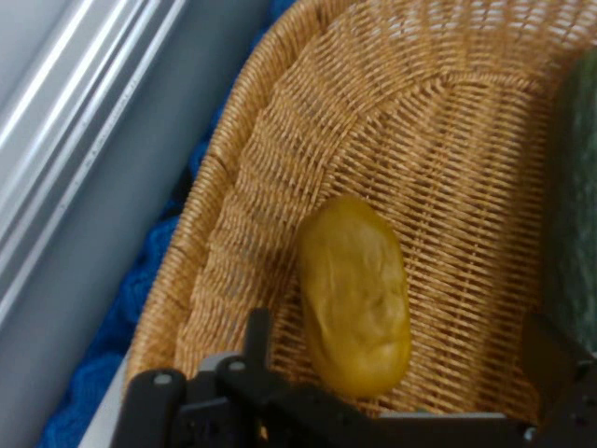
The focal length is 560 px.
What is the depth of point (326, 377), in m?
0.25
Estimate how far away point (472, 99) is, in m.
0.32
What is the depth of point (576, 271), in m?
0.25
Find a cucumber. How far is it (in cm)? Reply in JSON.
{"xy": [569, 273], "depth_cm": 25.1}
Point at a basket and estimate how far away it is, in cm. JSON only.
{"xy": [409, 106], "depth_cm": 32.3}
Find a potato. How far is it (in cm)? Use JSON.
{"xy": [351, 265], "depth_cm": 24.7}
